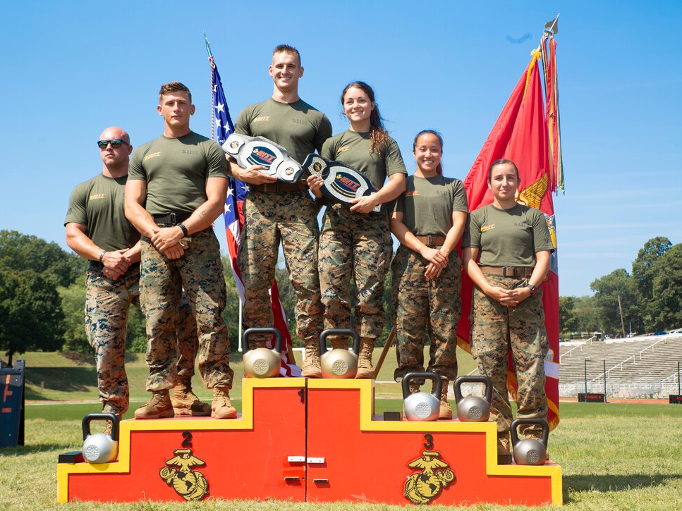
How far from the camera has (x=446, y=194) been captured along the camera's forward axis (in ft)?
19.3

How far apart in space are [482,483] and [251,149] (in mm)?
3084

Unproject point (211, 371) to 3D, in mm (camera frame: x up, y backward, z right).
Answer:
(-903, -5308, -1007)

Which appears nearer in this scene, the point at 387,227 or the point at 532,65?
the point at 387,227

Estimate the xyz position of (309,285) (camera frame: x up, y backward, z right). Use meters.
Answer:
(-0.24, -5.42, -0.25)

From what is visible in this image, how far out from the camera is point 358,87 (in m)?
5.75

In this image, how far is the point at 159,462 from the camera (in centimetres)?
497

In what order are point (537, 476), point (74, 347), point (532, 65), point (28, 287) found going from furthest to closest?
point (74, 347), point (28, 287), point (532, 65), point (537, 476)

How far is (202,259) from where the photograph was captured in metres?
5.32

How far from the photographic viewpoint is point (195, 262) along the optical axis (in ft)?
17.4

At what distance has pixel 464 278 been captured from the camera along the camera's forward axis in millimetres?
6717

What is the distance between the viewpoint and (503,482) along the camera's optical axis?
15.9ft

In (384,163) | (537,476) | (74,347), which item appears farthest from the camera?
(74,347)

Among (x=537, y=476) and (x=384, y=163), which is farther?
(x=384, y=163)

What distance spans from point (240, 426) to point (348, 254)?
1.58m

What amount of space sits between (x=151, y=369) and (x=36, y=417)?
16025 mm

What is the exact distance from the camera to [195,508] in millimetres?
4538

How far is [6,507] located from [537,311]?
4.33m

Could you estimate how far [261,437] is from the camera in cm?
495

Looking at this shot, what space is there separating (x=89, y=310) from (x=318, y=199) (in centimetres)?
214

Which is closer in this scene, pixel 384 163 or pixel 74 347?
pixel 384 163

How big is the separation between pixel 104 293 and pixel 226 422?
5.45 ft

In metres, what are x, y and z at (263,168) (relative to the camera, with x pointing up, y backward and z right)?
(0.69, -5.38, -0.61)
